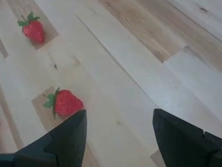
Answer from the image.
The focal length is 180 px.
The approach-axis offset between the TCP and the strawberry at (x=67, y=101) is 4 inches.
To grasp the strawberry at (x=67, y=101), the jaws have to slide left.
